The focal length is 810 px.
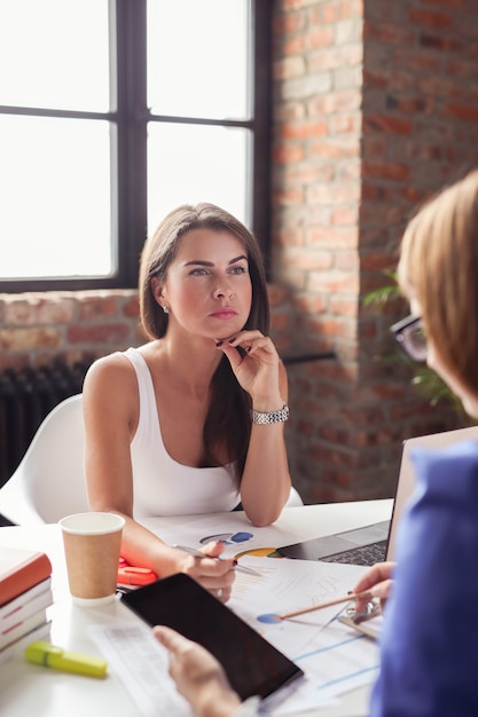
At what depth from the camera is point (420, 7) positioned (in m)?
3.01

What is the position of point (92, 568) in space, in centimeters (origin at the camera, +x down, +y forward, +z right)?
(28, 109, -20)

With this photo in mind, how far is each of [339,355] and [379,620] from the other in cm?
207

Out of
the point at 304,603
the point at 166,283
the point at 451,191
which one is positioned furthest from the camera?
the point at 166,283

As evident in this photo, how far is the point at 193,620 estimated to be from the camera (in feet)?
3.08

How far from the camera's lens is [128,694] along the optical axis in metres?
0.87

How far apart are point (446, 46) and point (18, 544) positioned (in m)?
2.57

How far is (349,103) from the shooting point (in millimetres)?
2934

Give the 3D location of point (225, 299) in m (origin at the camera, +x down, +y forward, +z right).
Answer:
(-0.12, 1.63, -0.03)

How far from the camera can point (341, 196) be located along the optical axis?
3.00 m

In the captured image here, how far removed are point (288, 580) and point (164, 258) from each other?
79cm

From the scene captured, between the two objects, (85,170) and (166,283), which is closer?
(166,283)

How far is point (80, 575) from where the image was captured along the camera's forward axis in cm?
110

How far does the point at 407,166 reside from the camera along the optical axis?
305 cm

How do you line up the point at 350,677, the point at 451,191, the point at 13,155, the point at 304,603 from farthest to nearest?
the point at 13,155
the point at 304,603
the point at 350,677
the point at 451,191

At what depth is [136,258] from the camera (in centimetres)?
304

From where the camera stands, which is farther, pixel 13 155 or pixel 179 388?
pixel 13 155

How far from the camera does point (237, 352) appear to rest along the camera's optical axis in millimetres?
1734

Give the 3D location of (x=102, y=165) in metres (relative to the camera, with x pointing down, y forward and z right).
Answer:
(-0.71, 2.97, -0.50)

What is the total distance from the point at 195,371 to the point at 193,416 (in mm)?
103

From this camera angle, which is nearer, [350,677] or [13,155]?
[350,677]

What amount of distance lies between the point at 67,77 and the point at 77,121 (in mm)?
152

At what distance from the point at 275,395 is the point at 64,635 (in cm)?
77
